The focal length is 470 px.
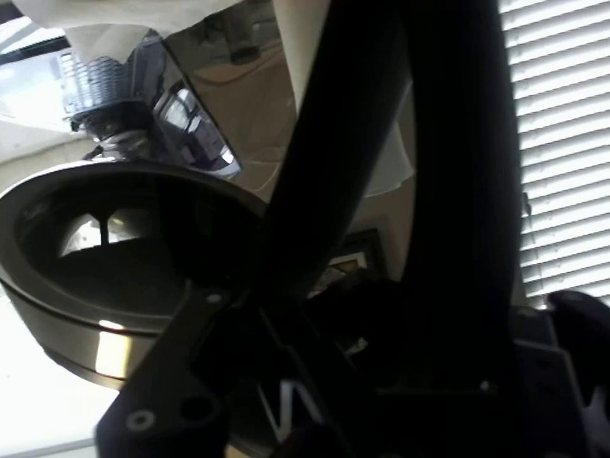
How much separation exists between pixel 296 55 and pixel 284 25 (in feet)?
0.116

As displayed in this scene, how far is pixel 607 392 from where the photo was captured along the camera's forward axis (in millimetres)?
102

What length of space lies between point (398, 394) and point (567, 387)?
30 millimetres

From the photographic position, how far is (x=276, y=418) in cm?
11.3

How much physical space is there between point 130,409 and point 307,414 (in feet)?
0.113

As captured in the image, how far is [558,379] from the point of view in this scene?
0.089 metres

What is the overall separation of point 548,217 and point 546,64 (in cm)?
40.5

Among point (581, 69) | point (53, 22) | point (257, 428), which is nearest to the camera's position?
point (257, 428)

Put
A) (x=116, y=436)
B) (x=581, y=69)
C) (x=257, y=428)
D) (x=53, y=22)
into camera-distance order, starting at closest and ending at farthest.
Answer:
(x=116, y=436) → (x=257, y=428) → (x=53, y=22) → (x=581, y=69)

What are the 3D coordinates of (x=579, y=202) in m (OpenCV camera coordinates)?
(0.747, -0.072, 1.332)

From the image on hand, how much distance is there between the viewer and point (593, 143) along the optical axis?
51.18 inches

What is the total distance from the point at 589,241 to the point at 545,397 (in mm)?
1472

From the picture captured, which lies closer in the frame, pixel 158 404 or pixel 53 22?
pixel 158 404

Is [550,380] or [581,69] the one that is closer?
[550,380]

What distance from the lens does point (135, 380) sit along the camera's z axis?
0.308ft

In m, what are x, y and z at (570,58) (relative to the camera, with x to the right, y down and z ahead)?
(0.681, -0.439, 1.255)

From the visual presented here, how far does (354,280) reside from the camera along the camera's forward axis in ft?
0.471

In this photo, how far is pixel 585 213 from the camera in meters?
1.338

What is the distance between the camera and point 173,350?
0.335 feet

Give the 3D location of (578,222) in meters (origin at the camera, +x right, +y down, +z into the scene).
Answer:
(0.751, -0.018, 1.342)

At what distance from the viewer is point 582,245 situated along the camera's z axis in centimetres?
135.6

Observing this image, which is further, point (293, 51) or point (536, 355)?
point (293, 51)

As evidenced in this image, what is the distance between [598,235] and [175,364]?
1.509 m
